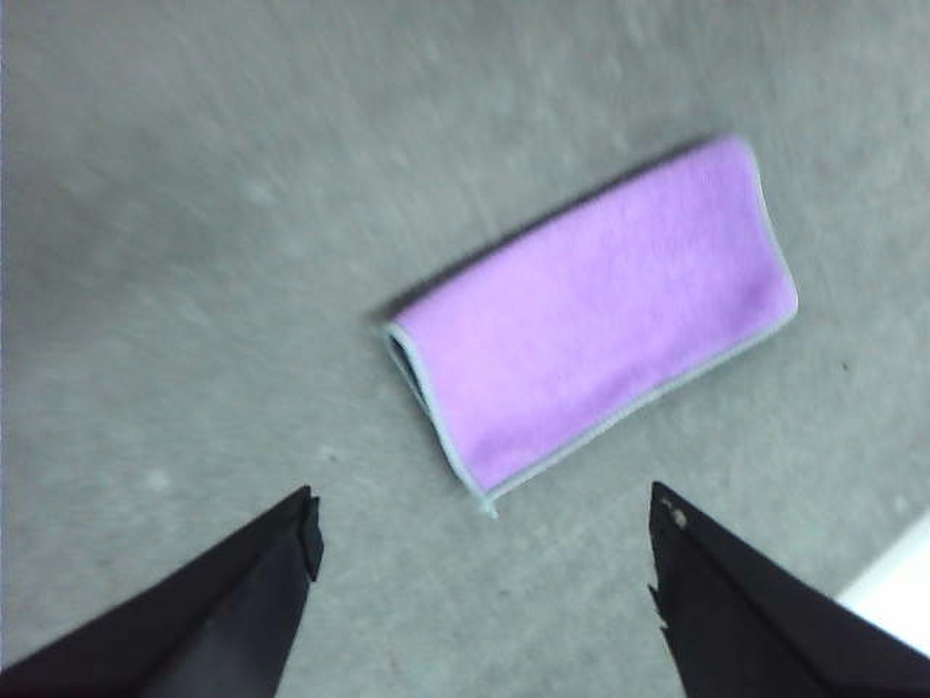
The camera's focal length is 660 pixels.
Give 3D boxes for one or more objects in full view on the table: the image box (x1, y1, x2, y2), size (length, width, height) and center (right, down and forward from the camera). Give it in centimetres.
- purple cloth: [387, 137, 798, 500]; [25.7, 12.3, 2.5]; [8.9, -2.5, 38.2] cm

